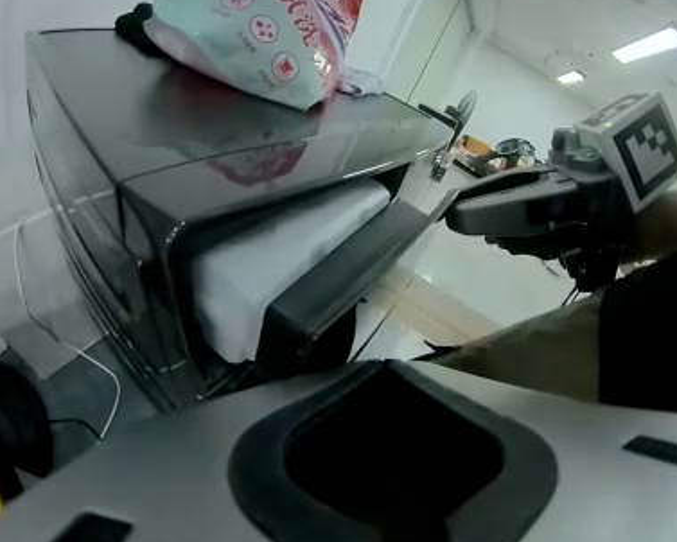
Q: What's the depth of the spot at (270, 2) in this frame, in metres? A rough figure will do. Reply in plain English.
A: From the lens, the spot at (270, 2) is about 0.15 m away.
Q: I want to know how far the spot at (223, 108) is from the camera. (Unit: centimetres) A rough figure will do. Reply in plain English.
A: The distance from the camera to the spot at (223, 108) is 16 cm.
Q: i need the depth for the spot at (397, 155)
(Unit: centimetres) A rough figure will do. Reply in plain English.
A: The spot at (397, 155) appears at a camera distance of 21 cm.
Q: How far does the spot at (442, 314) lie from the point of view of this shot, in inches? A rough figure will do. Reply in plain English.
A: Measured from the camera, the spot at (442, 314) is 71 in away.
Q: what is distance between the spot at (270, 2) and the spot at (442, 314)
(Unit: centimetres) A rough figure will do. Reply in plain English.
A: Measured in 3D, the distance from the spot at (270, 2) to the spot at (442, 314) is 190 cm.
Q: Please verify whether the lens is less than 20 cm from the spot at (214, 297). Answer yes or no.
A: yes
